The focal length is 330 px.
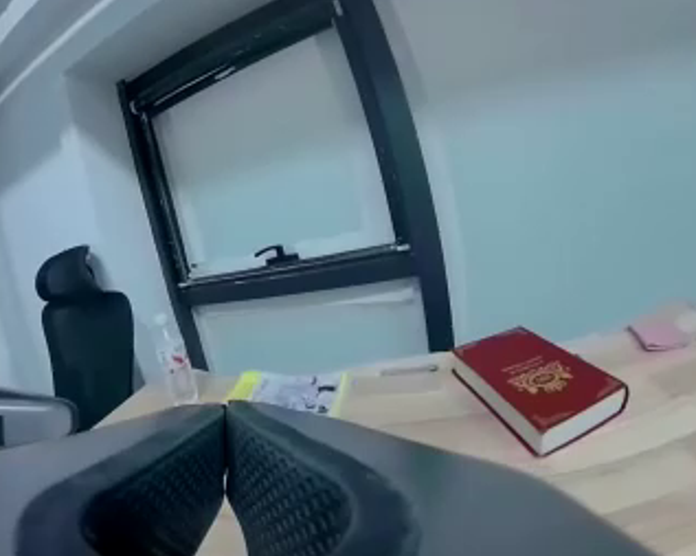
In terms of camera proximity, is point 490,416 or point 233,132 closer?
point 490,416

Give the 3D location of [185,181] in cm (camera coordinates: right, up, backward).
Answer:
(-60.8, 37.3, -111.9)

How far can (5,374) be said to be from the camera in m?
0.870

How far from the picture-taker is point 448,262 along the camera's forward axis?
1066mm

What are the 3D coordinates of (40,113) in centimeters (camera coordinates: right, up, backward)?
(-108.1, 60.8, -75.5)

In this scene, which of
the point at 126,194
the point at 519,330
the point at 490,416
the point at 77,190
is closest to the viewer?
the point at 490,416

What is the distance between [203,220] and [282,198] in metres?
0.338

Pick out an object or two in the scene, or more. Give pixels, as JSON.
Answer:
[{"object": "red book", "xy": [539, 387]}]

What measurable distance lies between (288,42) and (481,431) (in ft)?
3.693

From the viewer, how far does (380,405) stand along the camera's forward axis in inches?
25.33

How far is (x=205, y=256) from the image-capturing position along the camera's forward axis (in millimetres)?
1205

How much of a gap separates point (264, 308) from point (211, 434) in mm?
1157

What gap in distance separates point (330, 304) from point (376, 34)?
0.865 metres

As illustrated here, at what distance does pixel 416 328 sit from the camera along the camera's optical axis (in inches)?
45.14

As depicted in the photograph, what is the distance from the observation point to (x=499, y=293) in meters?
1.070

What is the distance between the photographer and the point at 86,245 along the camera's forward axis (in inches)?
33.93

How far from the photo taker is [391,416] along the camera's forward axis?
0.609m

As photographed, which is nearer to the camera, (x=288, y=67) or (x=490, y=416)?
(x=490, y=416)
